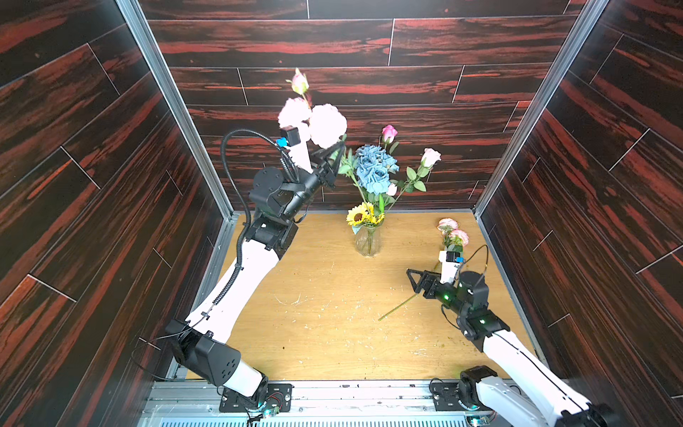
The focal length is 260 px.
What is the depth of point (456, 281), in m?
0.637
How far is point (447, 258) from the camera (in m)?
0.723
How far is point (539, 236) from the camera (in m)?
0.871
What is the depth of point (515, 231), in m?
0.989
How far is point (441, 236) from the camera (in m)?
1.116
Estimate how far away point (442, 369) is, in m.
0.806
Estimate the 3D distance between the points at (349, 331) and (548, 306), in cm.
65.3
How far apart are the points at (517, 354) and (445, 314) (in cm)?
21.1
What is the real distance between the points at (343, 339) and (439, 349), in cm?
31.3
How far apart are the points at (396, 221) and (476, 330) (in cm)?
66.8
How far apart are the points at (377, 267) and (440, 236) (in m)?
0.318
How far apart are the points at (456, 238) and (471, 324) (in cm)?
54.9
